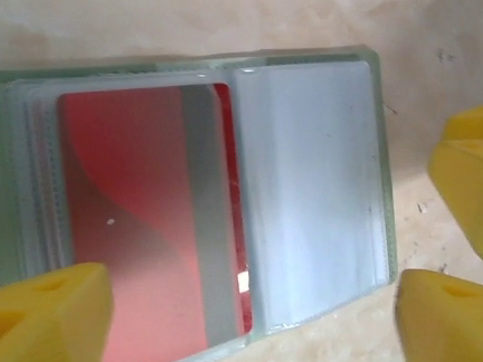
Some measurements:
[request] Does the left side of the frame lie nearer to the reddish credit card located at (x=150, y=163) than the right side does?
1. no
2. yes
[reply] 2
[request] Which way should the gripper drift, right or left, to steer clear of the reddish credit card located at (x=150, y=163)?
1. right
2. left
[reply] 1
